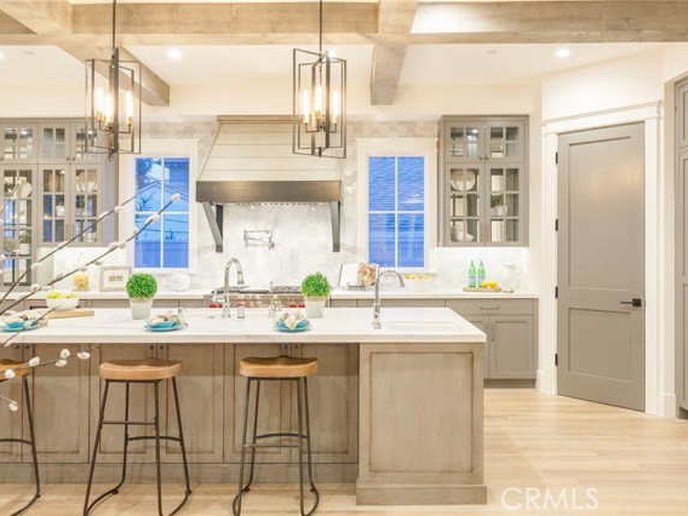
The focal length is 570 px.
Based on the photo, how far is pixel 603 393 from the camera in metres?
5.10

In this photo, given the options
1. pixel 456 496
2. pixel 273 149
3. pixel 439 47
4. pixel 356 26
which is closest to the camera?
pixel 456 496

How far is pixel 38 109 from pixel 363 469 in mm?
5015

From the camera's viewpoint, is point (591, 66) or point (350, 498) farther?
point (591, 66)

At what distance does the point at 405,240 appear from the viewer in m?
6.29

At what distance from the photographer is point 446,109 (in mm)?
5784

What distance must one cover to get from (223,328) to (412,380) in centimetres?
109

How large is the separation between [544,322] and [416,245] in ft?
5.19

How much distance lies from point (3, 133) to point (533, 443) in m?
5.82

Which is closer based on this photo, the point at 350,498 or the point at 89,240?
the point at 350,498

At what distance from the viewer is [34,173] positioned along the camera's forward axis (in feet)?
19.0

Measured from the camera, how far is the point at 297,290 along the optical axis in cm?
554

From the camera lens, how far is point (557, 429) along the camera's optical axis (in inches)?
172

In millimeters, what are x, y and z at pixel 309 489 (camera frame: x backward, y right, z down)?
(-3236, -198, 1328)

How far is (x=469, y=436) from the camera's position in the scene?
3.10 meters

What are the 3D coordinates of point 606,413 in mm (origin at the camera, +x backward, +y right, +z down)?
(-4822, 2201, 1307)

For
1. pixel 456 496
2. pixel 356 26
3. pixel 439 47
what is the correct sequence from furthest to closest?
pixel 439 47 → pixel 356 26 → pixel 456 496

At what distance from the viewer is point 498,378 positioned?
5.66 metres

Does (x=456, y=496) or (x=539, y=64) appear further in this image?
(x=539, y=64)

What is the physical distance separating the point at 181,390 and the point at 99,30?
252 centimetres

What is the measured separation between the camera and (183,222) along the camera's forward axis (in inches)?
247

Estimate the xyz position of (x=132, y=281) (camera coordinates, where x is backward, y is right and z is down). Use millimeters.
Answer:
(-3470, -1310, 146)

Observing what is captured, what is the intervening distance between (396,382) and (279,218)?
3.42 meters
